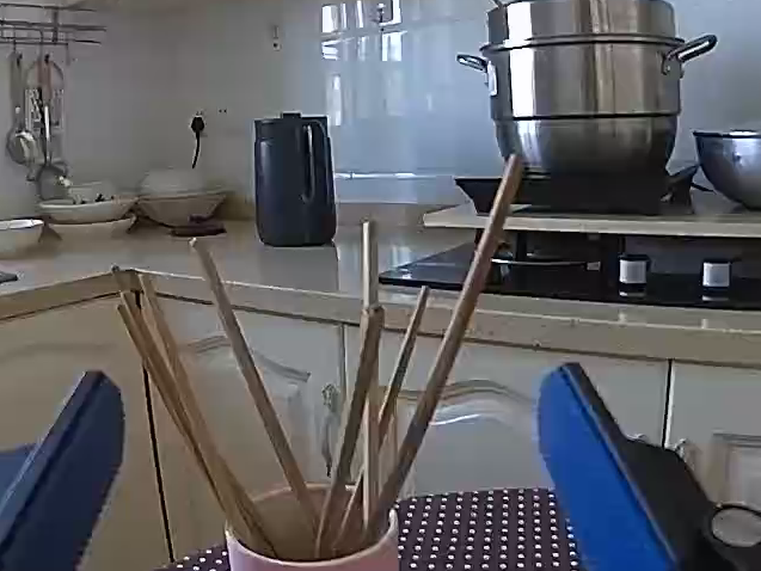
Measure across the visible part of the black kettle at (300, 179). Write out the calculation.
Real size ≈ 13.9 cm
Endpoints: (254, 181), (334, 179)
Size in pixels = √((334 − 254)² + (181 − 179)²) = 80 px
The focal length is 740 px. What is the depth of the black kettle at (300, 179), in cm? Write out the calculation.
Depth = focal length × real size ÷ size in pixels = 740 × 13.9 ÷ 80 = 128.6 cm
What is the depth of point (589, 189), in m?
0.87
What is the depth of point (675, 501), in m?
0.08
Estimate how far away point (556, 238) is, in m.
0.94
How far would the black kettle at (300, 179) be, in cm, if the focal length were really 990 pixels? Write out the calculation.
Depth = focal length × real size ÷ size in pixels = 990 × 13.9 ÷ 80 = 172.0 cm
